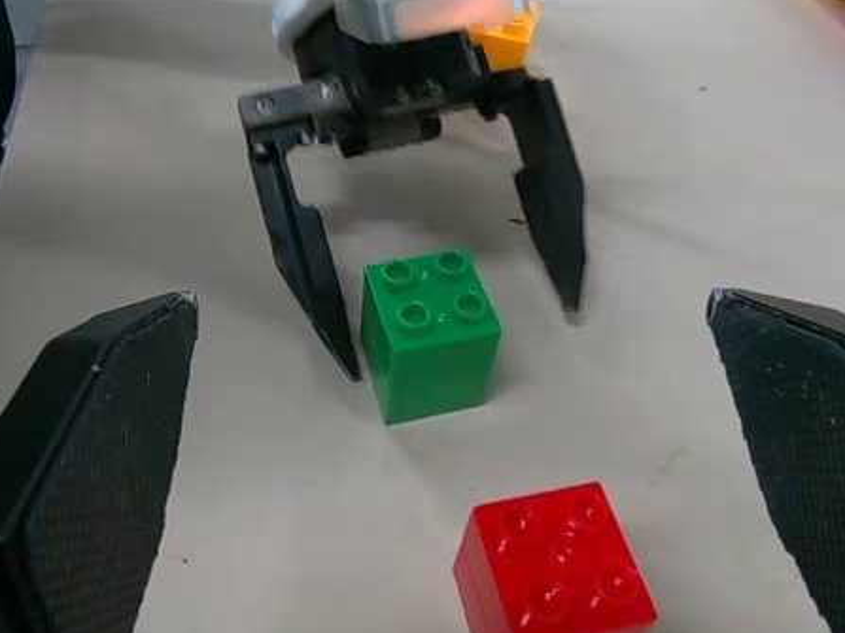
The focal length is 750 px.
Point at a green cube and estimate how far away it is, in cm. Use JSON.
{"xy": [428, 320], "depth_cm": 19.0}
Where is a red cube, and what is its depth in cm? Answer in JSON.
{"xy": [554, 598], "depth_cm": 14.7}
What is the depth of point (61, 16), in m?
0.34
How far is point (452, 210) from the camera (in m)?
0.27
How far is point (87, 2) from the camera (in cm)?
35.0
